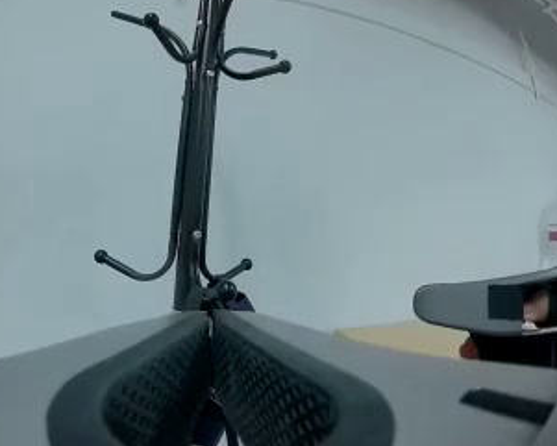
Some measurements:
For my depth test, please say which of point (150, 63) and point (372, 165) is the farther object.
Answer:
Point (372, 165).
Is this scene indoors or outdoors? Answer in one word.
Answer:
Indoors
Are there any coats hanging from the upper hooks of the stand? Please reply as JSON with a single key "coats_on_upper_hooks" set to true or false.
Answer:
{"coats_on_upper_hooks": false}
What depth does the camera see the rack at (198, 111) at?
Answer:
~40.0 centimetres.
How far from the camera would you say point (89, 213) is?
Answer:
~84.5 centimetres.
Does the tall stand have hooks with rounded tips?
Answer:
Yes, its curved hooks end in small round knobs.
